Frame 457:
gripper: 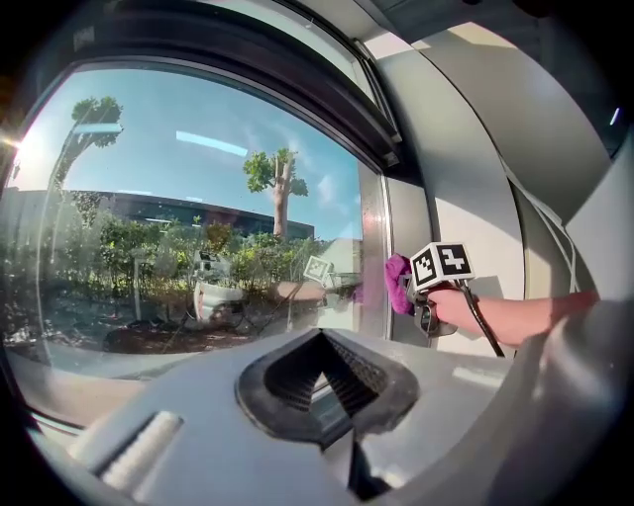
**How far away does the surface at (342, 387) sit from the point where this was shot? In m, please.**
Somewhere near 0.078m.

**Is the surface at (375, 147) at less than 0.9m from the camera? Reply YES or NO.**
YES

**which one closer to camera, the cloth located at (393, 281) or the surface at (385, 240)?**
Closer: the cloth located at (393, 281)

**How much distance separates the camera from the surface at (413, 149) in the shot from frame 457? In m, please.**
Looks like 0.393m.

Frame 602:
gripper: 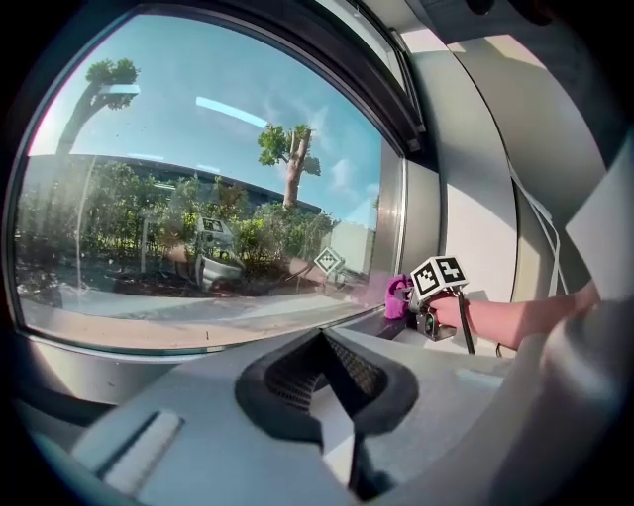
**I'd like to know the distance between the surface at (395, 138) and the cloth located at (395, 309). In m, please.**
Straight line: 0.552m.

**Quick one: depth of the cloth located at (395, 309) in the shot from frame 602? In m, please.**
It's roughly 0.354m from the lens.

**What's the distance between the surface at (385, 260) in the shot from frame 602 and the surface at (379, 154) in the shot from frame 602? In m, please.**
About 0.370m.

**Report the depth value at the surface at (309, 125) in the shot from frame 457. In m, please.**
Approximately 0.294m.

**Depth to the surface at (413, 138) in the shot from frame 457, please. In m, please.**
The camera is 0.409m from the surface at (413, 138) in the shot from frame 457.

